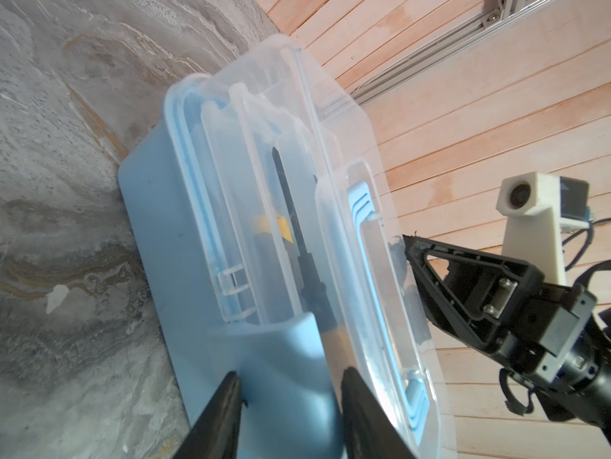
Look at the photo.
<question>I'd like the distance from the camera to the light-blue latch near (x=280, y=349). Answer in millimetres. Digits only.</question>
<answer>86</answer>
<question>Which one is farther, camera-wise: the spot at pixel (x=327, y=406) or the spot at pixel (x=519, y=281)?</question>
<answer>spot at pixel (x=519, y=281)</answer>
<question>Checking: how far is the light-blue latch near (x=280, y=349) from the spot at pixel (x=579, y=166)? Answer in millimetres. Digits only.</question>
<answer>744</answer>
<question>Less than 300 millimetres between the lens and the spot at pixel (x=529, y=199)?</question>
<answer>Yes</answer>
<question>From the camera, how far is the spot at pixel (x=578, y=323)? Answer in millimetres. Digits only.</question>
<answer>174</answer>
